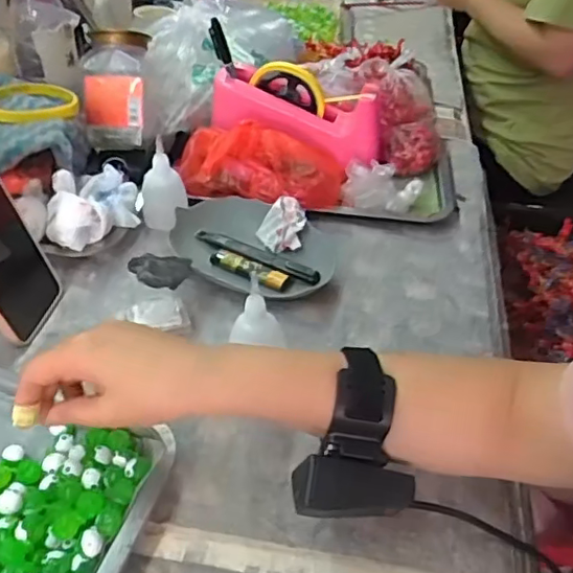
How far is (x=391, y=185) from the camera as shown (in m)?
0.652

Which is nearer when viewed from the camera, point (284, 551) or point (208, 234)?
point (284, 551)

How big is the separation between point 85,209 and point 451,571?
41.3 cm

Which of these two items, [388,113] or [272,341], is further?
[388,113]

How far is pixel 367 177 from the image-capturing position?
2.101ft

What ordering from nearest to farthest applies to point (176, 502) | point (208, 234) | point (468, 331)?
point (176, 502) → point (468, 331) → point (208, 234)

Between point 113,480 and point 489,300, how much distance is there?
0.365 metres

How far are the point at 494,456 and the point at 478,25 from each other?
3.043 ft

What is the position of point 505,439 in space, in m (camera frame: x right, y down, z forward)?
(0.133, 0.093, 0.369)

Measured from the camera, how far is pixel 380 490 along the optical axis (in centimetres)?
36.1

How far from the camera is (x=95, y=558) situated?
36.0cm

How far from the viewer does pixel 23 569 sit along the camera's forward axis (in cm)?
34.6

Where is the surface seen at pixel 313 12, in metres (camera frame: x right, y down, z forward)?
(0.049, -0.503, 1.101)

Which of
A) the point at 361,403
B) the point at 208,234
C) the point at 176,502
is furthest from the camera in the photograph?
the point at 208,234

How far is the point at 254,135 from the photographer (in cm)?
62.1

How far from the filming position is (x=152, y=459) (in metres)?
0.414

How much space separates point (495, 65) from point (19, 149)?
33.51 inches

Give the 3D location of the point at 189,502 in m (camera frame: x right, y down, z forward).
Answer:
(-0.065, 0.145, 0.408)

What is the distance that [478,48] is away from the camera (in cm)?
109.4

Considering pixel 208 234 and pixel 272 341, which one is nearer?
pixel 272 341

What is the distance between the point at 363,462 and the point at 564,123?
939 mm

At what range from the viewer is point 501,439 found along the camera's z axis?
370 millimetres

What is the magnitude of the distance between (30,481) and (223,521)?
130 mm
